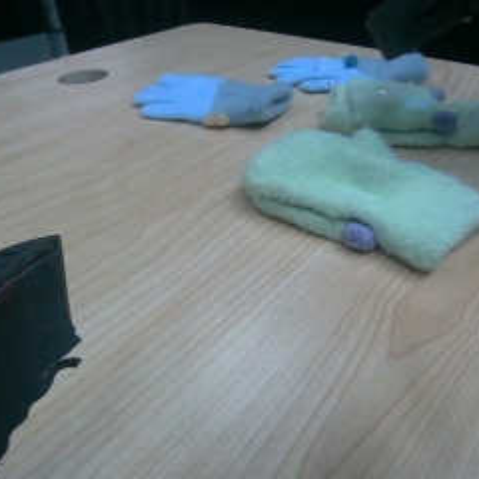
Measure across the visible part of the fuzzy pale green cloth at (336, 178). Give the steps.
Actual size ≈ 10.7 cm
Opposite edges: (262, 149), (472, 233)
Apparent size = √((472 − 262)² + (233 − 149)²) = 226 px
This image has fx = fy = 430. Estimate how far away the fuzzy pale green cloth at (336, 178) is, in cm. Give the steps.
Distance from the camera = focal length × actual size / apparent size = 430 × 10.7 / 226 = 20.4 cm
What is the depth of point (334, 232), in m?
0.204
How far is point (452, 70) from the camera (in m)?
0.405
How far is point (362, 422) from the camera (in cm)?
13.4
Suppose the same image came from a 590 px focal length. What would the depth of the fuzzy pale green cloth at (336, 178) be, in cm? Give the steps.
Distance from the camera = focal length × actual size / apparent size = 590 × 10.7 / 226 = 27.9 cm
